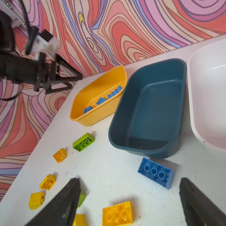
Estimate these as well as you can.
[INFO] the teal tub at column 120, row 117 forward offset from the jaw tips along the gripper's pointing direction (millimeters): 234
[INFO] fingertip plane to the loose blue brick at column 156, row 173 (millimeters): 105
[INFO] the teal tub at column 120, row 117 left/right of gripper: left
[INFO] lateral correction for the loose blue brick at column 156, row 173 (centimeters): 5.6 to the right
